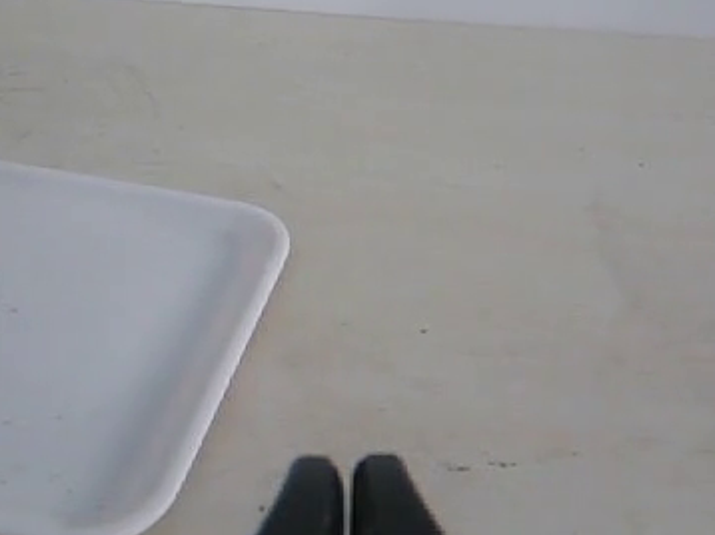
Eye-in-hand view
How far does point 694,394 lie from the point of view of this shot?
About 15.0in
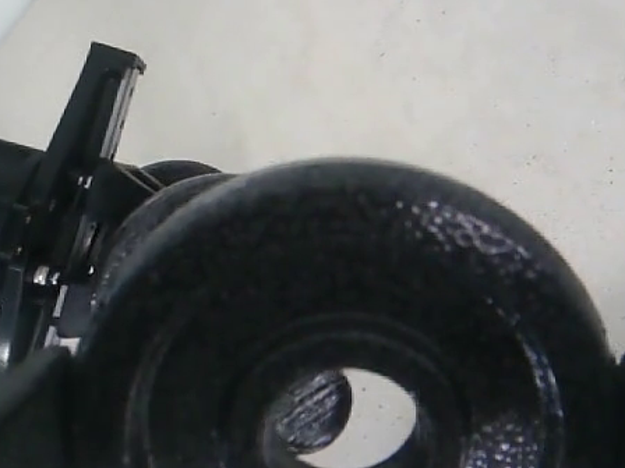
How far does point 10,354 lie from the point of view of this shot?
About 11.8in
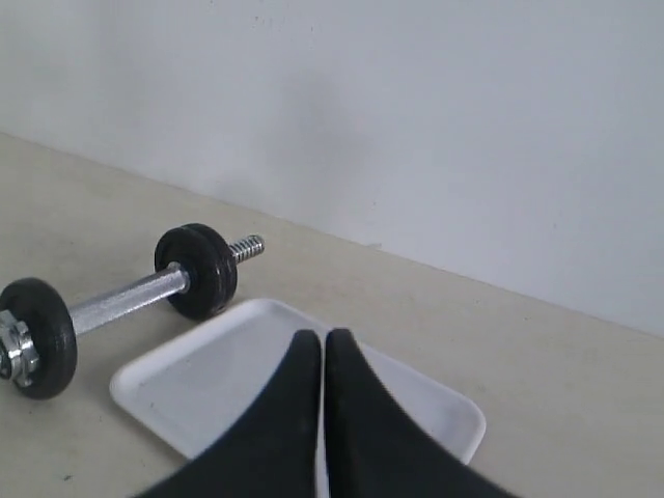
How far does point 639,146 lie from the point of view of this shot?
About 21.2in
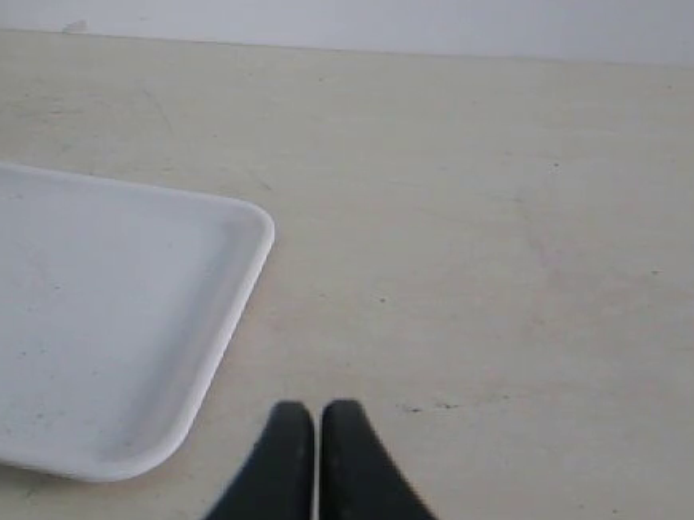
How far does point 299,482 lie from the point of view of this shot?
About 3.6in
